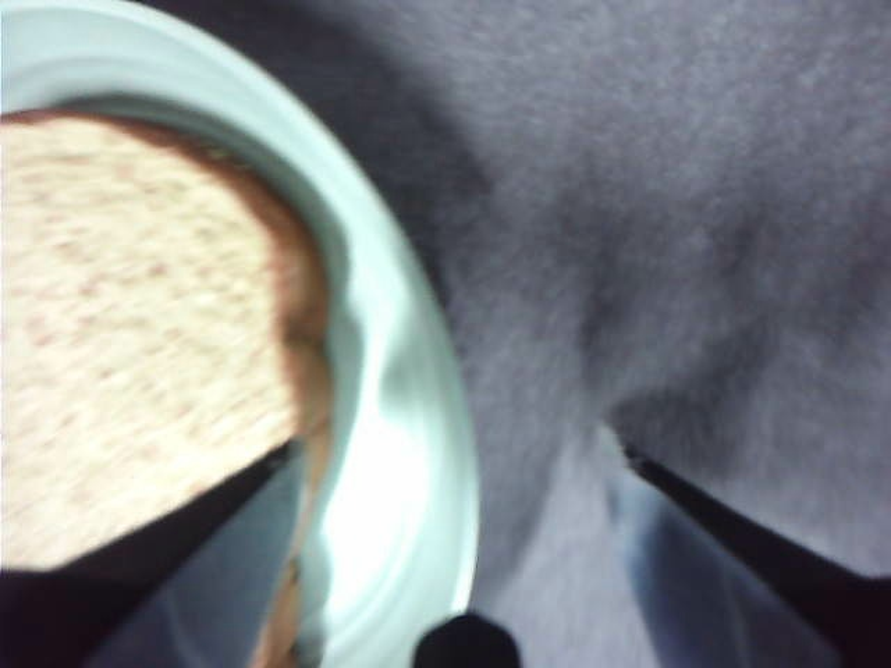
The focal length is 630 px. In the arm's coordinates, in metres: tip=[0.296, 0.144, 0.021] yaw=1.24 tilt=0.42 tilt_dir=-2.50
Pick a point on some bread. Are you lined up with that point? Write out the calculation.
Bread: at (125, 322)
Where the gripper would land: (460, 449)
Offset right in the image ≈ -0.080 m
Offset up in the image ≈ 0.024 m
Image right, in the arm's axes = (cos(yaw), sin(yaw)) = (cos(1.24), sin(1.24)) = (0.325, 0.946)
Image up, in the arm's axes = (-sin(yaw), cos(yaw)) = (-0.946, 0.325)
Move = offset right · image right + offset up · image up = -0.080 · (0.325, 0.946) + 0.024 · (-0.946, 0.325) = (-0.049, -0.068) m
New position = tip + move = (0.296, 0.144) + (-0.049, -0.068) = (0.247, 0.076) m
Distance to move = √((-0.049)² + (-0.068)²) = 0.084 m
Lined up (within 0.02 m)? 0.084 ≥ 0.02, so no
